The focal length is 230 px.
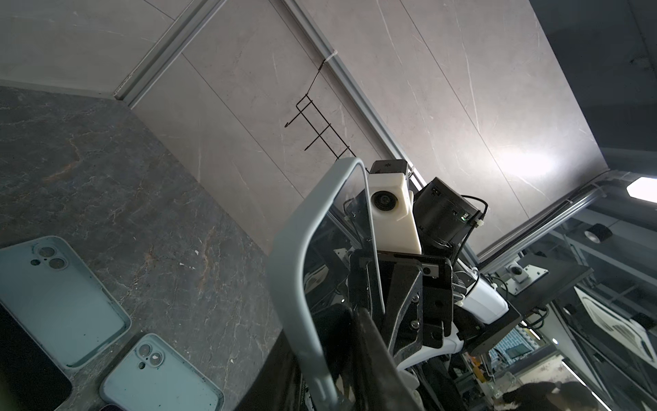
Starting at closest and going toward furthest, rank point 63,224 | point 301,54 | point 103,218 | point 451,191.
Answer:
point 451,191 < point 63,224 < point 103,218 < point 301,54

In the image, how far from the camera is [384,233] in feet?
0.661

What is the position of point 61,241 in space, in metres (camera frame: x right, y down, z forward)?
(-0.351, 0.058, 0.302)

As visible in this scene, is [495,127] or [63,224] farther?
[495,127]

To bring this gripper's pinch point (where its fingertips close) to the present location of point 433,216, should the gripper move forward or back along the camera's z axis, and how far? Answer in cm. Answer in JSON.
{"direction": "forward", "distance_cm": 16.8}

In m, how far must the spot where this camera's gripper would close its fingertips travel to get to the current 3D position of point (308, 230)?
0.051

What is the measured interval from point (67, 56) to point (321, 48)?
0.508 m

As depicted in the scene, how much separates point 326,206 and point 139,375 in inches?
14.77

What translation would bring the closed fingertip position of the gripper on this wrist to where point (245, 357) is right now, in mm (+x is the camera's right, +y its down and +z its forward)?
(-151, 228, 328)

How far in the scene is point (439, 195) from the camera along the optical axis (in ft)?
0.866

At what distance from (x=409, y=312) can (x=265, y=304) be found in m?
0.454

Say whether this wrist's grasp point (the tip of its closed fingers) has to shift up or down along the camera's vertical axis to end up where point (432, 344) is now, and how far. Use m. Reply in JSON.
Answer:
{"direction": "down", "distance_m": 0.067}

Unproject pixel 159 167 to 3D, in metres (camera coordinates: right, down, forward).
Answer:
(-0.397, -0.059, 0.541)

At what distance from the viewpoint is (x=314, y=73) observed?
2.025ft

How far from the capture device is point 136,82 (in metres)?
0.591

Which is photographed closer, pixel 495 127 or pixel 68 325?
pixel 68 325

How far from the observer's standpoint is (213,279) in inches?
18.56

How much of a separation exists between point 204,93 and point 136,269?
18.08 inches

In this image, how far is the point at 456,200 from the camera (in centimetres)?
25.5

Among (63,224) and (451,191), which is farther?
(63,224)

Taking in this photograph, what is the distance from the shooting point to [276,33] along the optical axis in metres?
0.594

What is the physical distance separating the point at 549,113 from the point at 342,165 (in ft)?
2.773

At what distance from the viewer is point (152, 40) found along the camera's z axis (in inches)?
21.63

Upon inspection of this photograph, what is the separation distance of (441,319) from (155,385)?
13.94 inches

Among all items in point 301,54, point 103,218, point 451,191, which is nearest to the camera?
point 451,191

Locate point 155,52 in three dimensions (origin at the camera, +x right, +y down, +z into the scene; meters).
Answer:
(-0.432, -0.333, 0.573)

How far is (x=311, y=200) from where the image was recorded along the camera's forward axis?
0.078m
